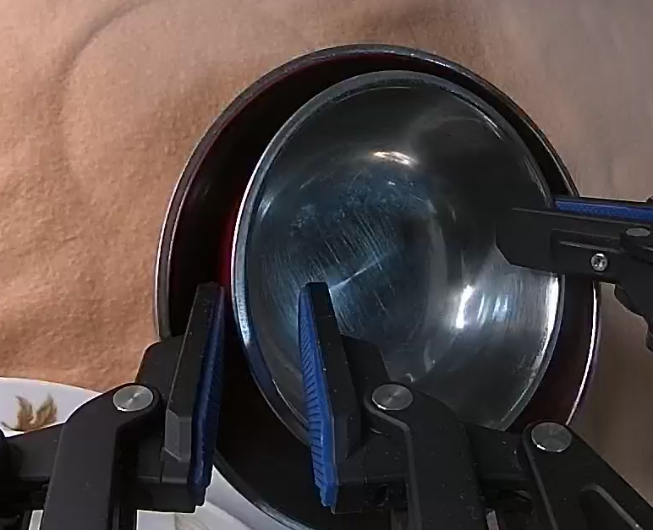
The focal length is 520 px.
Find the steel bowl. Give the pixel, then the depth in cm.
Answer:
(402, 243), 16.9 cm

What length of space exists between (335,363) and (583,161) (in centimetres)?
24.1

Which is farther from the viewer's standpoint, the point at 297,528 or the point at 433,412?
the point at 297,528

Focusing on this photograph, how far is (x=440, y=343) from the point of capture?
172mm

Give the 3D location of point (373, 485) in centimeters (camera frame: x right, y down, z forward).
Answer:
(0.8, 3.4, 7.3)

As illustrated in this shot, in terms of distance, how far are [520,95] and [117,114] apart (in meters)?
0.21

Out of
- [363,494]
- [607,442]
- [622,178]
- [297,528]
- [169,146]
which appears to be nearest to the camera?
[363,494]

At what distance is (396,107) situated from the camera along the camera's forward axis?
0.15 metres

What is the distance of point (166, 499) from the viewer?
0.07 m

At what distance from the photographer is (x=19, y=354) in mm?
157

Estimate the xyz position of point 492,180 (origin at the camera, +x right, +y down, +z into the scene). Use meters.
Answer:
(0.056, -0.026, 0.165)

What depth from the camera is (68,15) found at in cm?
18.4

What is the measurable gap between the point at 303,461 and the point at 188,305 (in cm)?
4.9

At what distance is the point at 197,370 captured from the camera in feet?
0.30

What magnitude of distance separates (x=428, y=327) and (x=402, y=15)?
0.16 metres

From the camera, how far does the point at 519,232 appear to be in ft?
0.50

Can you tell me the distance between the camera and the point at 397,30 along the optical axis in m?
0.24

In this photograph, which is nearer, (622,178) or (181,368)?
(181,368)
